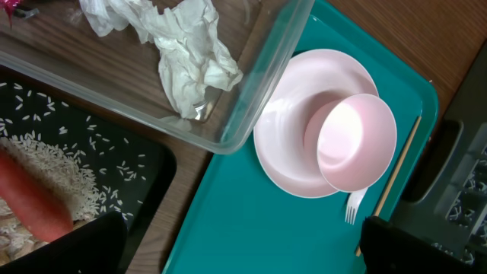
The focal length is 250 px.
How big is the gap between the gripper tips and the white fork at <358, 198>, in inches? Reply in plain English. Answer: Measured from the fingertips, the white fork at <358, 198> is 12.7 inches away.
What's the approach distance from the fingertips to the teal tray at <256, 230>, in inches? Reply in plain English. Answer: Only counting the approach direction, the teal tray at <256, 230> is forward of the fingertip plane by 6.7 inches.
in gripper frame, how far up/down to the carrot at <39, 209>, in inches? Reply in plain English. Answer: The gripper's vertical error to the carrot at <39, 209>, expressed in its own frame, is 3.4 inches down.
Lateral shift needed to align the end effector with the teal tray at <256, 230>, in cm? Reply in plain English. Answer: To line the gripper up with the teal tray at <256, 230>, it needs to move 1.6 centimetres right.
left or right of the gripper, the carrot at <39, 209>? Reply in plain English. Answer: From the hand's current position, the carrot at <39, 209> is to the left.
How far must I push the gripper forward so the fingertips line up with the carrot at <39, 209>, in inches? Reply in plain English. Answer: Measured along the approach axis, the fingertips are short of the carrot at <39, 209> by 4.0 inches.
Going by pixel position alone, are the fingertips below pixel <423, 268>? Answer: No.
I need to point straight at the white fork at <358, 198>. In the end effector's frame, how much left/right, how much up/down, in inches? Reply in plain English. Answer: To center the white fork at <358, 198> on the tool axis, the gripper moves 6.6 inches right and 6.7 inches down.
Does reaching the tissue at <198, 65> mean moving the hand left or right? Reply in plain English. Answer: For alignment with the tissue at <198, 65>, the direction of travel is left.
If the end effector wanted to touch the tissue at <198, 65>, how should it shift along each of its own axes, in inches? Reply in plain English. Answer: The TCP reaches the tissue at <198, 65> after a tool-frame translation of 1.9 inches left, 1.0 inches up and 7.6 inches forward.
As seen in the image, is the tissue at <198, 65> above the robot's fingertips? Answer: Yes.
